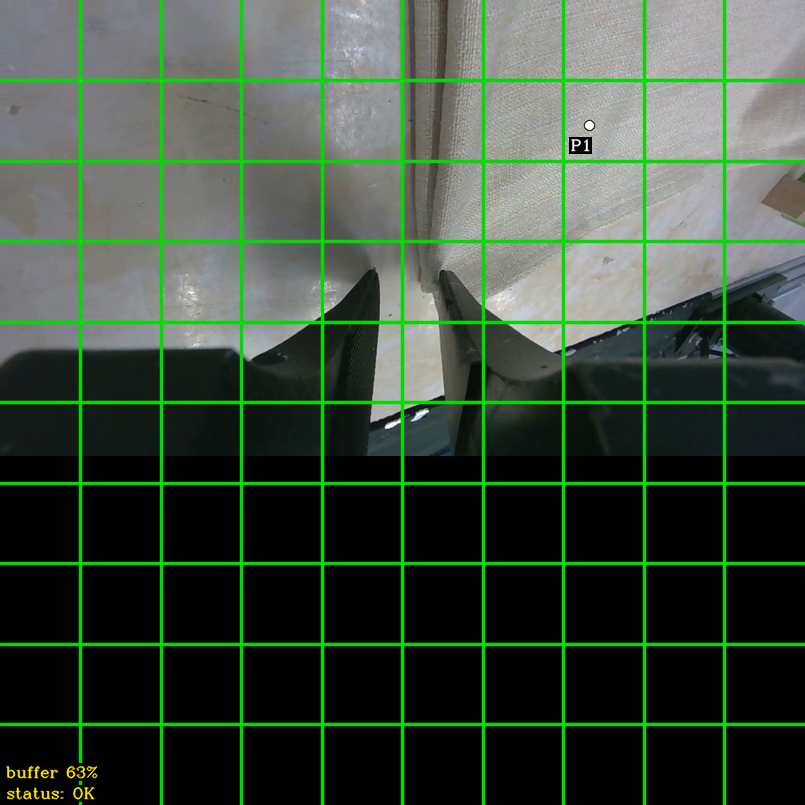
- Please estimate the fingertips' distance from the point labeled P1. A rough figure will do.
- The gap is 9 cm.
